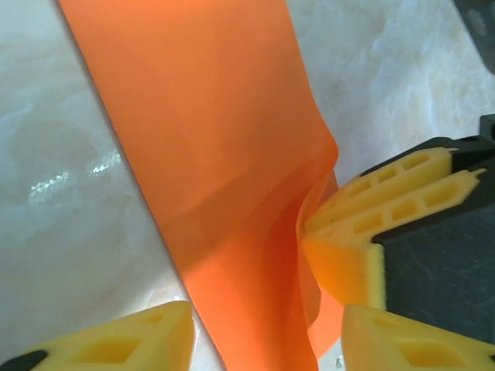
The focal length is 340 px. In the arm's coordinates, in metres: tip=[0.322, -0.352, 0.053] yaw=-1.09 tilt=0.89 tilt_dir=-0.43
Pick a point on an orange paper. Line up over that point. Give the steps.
Orange paper: pixel (196, 68)
Where the gripper would land: (196, 294)
Error right in the picture ≈ -0.003 m
Error up in the picture ≈ 0.081 m
Picture right, in the arm's axes = (cos(yaw), sin(yaw)) = (cos(-1.09), sin(-1.09)) = (0.462, -0.887)
Picture up, in the arm's axes = (-sin(yaw), cos(yaw)) = (0.887, 0.462)
Move = error right × picture right + error up × picture up = -0.003 × (0.462, -0.887) + 0.081 × (0.887, 0.462) = (0.070, 0.040) m
Target = tip + move = (0.322, -0.352) + (0.070, 0.040) = (0.392, -0.312) m
Length of the move = √(0.070² + 0.040²) = 0.081 m
Lined up before the move (within 0.02 m)? 0.081 ≥ 0.02, so no
